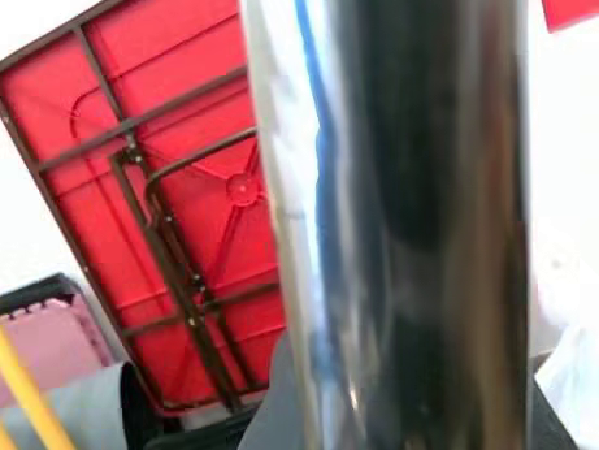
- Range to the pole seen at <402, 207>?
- 2.6in.
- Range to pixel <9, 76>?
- 44.5in.
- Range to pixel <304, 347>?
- 3.1in.
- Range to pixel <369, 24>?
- 2.5in.
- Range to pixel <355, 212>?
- 2.7in.
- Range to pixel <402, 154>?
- 2.6in.
